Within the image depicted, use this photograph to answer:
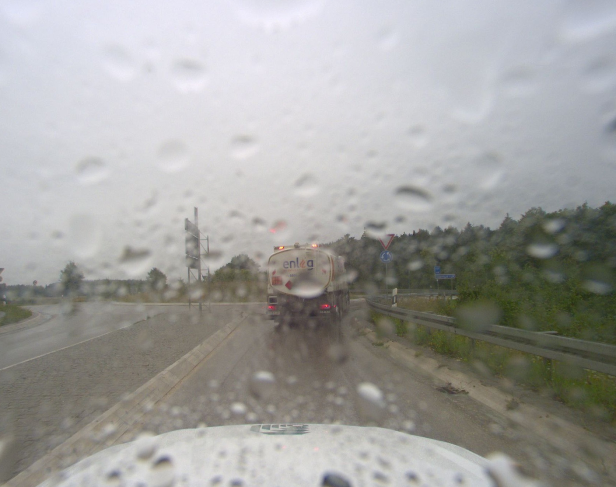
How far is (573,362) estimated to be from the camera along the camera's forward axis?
4.20 metres

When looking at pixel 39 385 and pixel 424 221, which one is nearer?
pixel 39 385

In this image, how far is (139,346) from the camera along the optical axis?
773 cm

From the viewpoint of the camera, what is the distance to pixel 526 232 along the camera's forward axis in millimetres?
26272

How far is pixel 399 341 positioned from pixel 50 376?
7.31 m

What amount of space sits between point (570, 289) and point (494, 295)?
6.30 m

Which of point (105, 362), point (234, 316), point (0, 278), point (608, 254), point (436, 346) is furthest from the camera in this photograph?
point (608, 254)

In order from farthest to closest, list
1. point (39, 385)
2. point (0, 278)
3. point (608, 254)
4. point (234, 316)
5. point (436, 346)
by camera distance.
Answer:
point (608, 254) → point (0, 278) → point (234, 316) → point (436, 346) → point (39, 385)

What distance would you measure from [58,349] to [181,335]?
2.97 metres

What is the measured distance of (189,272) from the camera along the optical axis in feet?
50.8

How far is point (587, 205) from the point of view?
2126 inches

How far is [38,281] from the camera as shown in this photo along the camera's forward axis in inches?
1719

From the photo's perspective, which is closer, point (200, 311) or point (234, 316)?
point (234, 316)

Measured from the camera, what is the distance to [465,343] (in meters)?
6.98

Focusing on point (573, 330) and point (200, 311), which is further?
point (200, 311)

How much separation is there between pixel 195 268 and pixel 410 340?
10.1m

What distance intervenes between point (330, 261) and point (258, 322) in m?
3.40

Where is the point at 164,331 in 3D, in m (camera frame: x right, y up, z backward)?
(-4.33, -2.60, -10.11)

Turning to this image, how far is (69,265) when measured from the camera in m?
49.8

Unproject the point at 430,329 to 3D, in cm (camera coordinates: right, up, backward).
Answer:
(321, -229, -968)

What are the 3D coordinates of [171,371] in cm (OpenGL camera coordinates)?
(-232, -211, -559)

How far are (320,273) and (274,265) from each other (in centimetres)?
174

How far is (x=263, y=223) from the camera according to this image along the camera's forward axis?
1303cm
